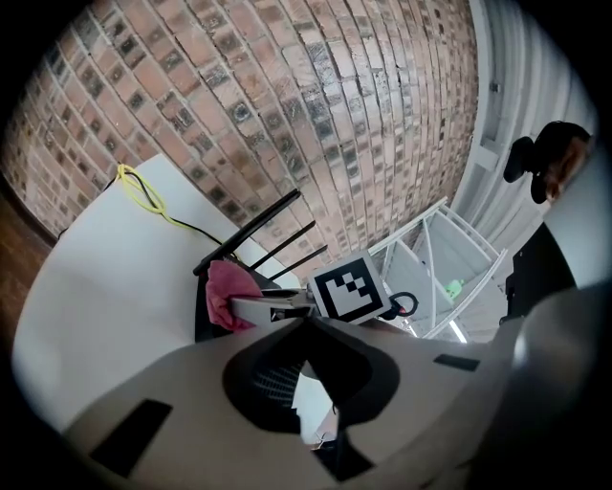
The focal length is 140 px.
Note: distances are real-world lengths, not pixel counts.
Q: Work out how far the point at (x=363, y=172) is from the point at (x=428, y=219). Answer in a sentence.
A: As the crow flies, the point at (x=363, y=172) to the point at (x=428, y=219) is 89.8 cm.
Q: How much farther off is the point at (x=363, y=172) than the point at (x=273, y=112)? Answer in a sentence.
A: From the viewpoint, the point at (x=363, y=172) is farther than the point at (x=273, y=112) by approximately 22.8 cm.
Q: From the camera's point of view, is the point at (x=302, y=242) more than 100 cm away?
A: no
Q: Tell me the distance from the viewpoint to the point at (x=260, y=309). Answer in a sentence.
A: The camera is separated from the point at (x=260, y=309) by 15.4 cm.
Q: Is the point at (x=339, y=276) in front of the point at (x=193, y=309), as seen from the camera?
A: yes
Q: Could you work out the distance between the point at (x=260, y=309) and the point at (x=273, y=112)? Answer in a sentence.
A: Taking depth into account, the point at (x=260, y=309) and the point at (x=273, y=112) are 42.8 cm apart.
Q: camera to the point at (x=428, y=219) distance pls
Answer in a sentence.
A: The range from the camera to the point at (x=428, y=219) is 95.8 cm.
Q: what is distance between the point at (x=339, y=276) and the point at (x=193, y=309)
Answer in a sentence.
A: The distance separating the point at (x=339, y=276) and the point at (x=193, y=309) is roughly 22.0 cm.
